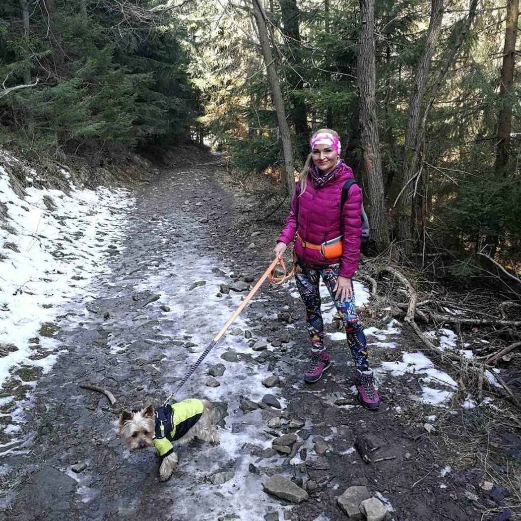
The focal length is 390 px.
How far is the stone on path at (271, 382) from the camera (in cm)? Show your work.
Edges: (264, 386), (278, 376)
Physical size ≈ 19.5 cm
Size in pixels = √((278 − 264)² + (386 − 376)²) = 17 px
Depth = focal length × physical size / size in pixels = 390 × 19.5 / 17 = 447.4 cm
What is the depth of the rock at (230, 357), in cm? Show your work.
Edges: (220, 357), (239, 359)
Physical size ≈ 23.4 cm
Size in pixels = √((239 − 220)² + (359 − 357)²) = 19 px
Depth = focal length × physical size / size in pixels = 390 × 23.4 / 19 = 480.3 cm
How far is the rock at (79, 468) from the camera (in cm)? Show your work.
Edges: (71, 470), (86, 464)
Physical size ≈ 13.5 cm
Size in pixels = √((86 − 71)² + (470 − 464)²) = 16 px
Depth = focal length × physical size / size in pixels = 390 × 13.5 / 16 = 329.1 cm
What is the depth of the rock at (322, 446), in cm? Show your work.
Edges: (321, 440), (321, 455)
Physical size ≈ 13.1 cm
Size in pixels = 455 − 440 = 15 px
Depth = focal length × physical size / size in pixels = 390 × 13.1 / 15 = 340.6 cm
